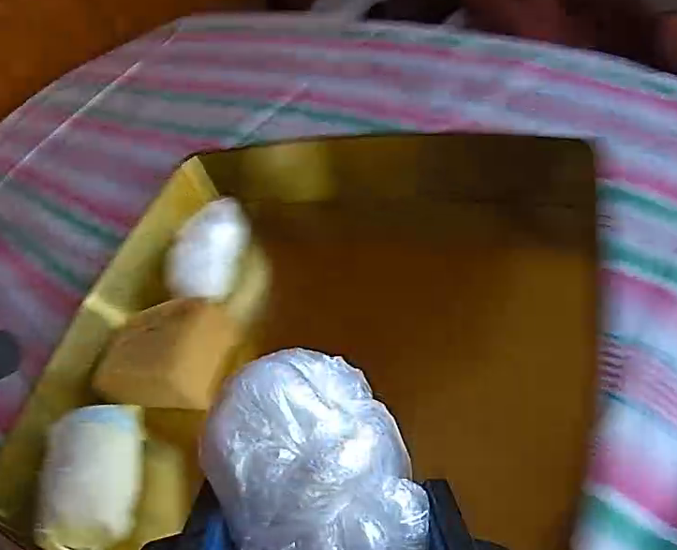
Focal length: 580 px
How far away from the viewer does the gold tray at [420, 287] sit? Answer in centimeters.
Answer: Around 31.9 centimeters
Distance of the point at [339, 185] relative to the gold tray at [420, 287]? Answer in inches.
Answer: Around 3.8 inches
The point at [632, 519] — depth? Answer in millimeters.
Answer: Around 205 millimeters
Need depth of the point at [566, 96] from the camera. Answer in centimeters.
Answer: Around 39.9 centimeters
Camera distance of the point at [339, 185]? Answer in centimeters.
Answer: Around 37.6 centimeters
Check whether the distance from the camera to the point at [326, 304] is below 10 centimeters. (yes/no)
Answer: No
